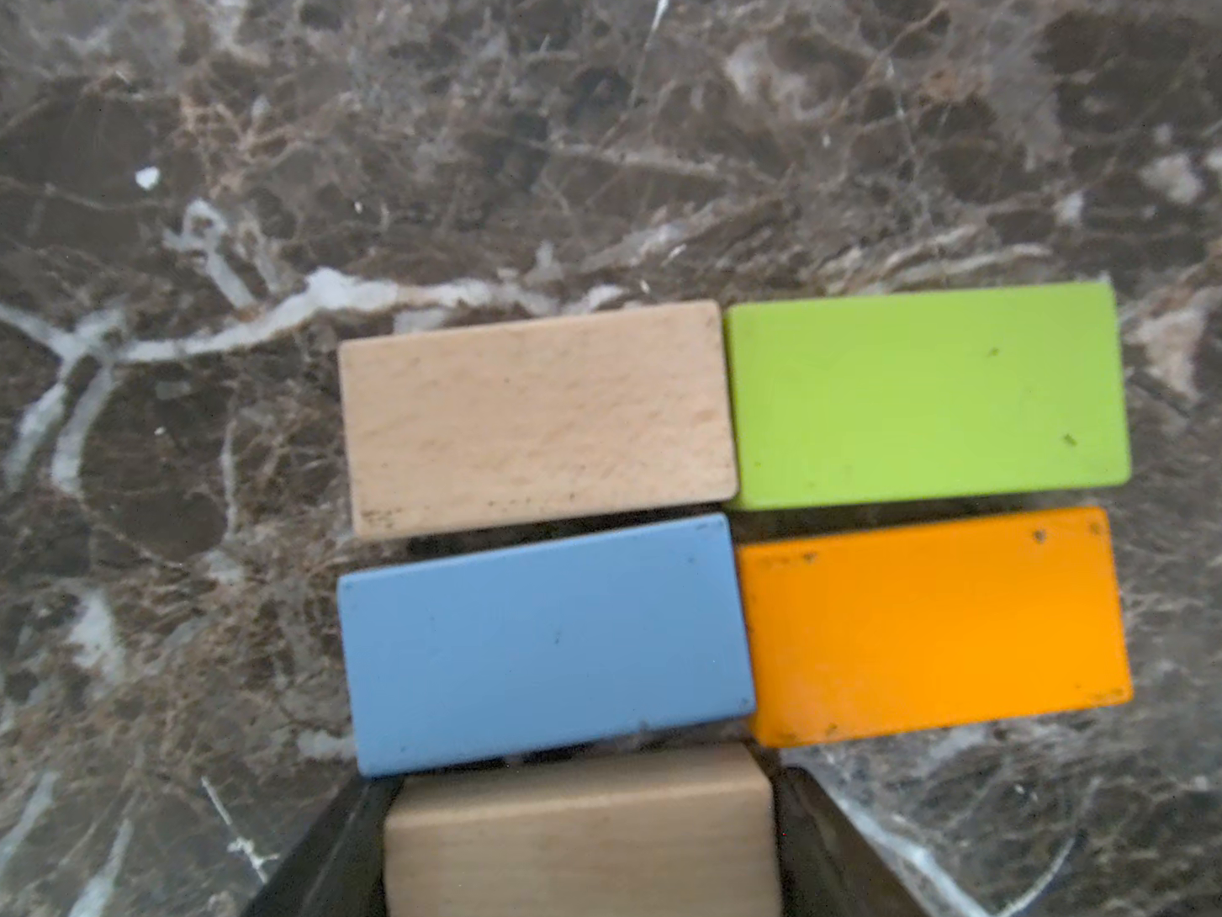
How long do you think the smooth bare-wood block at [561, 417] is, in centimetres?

Around 5.9 cm.

